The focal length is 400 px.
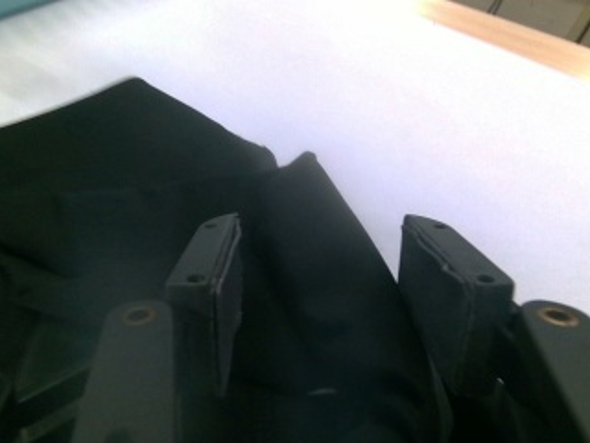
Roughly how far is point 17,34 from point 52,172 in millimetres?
163

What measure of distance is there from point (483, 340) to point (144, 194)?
0.443ft

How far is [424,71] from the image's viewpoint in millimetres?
266

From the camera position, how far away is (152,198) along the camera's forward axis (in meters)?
0.163

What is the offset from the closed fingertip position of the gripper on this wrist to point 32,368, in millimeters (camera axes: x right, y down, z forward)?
(-83, 36, 2)

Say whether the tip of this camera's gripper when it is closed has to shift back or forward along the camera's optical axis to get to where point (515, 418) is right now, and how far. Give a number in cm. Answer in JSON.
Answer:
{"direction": "back", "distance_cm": 4.6}

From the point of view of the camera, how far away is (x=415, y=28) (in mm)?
302

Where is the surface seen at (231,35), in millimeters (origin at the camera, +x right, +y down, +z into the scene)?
(-45, -130, 280)

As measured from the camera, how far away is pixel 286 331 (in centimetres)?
12.5

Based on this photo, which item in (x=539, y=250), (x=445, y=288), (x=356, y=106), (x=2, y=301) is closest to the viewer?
(x=445, y=288)

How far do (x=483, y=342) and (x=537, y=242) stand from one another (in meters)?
0.132

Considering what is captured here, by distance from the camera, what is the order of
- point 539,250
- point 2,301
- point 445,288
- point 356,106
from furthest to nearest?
1. point 356,106
2. point 539,250
3. point 2,301
4. point 445,288

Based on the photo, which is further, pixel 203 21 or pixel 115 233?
pixel 203 21

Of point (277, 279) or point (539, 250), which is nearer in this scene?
point (277, 279)

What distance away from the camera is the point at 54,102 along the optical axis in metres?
0.222

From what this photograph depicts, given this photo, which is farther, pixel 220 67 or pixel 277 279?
pixel 220 67

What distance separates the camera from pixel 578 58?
1.056ft

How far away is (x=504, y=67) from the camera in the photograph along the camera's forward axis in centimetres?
27.5

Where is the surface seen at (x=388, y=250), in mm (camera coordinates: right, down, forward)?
(40, 12, 175)

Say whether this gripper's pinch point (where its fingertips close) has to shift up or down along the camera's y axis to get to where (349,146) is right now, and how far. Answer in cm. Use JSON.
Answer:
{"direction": "up", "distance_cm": 4.6}

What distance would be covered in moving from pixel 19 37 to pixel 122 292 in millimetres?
227

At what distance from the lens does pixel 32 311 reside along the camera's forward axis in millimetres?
135

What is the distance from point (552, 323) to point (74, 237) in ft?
0.516

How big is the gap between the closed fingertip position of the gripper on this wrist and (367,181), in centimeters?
9.5

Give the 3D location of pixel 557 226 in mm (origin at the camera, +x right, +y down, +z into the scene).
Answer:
(123, 2, 189)

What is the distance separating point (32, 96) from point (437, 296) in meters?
0.244

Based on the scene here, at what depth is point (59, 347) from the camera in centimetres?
12.2
